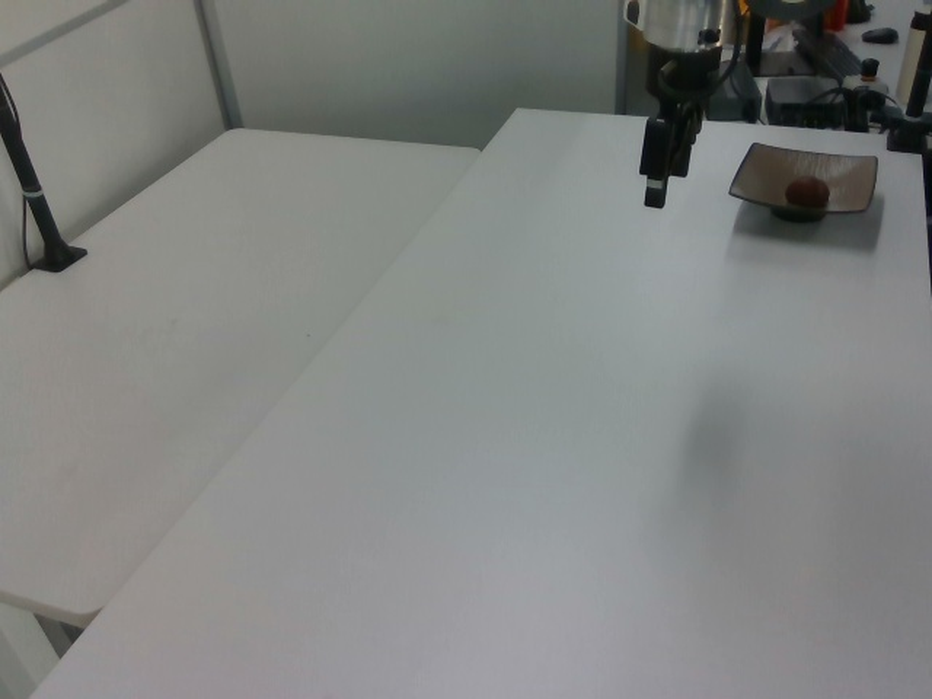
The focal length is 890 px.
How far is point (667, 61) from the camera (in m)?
0.91
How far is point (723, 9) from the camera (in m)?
0.87
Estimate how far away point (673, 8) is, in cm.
87.2
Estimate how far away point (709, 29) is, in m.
0.88
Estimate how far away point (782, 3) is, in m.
0.77
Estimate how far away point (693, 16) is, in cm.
86.9
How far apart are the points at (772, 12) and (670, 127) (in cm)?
16.0
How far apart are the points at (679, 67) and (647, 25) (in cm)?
5.5
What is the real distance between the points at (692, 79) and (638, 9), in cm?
10.1
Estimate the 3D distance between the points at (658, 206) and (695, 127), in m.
0.10
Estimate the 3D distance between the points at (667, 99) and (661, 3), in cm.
9.7
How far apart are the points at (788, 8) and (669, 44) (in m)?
0.14
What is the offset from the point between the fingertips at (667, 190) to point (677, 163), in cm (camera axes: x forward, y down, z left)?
2.4, -3.5, -1.7
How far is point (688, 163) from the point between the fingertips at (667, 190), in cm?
4.8
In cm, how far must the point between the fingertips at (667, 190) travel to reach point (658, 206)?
5.0
